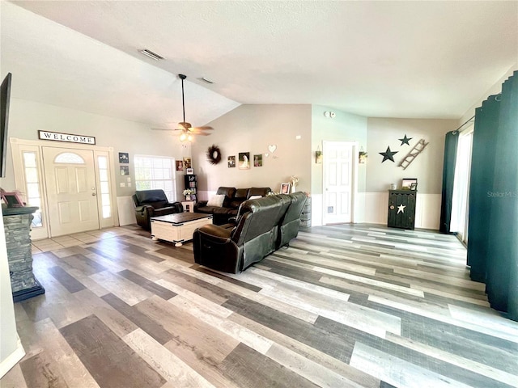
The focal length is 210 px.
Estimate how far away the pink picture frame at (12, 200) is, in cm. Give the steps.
Edges: (0, 192), (25, 205)
Real size ≈ 34.1 cm
Size in pixels = sqrt((25 - 0)^2 + (205 - 192)^2) = 28 px
Depth = focal length * real size / size in pixels = 210 * 34.1 / 28 = 255.8 cm
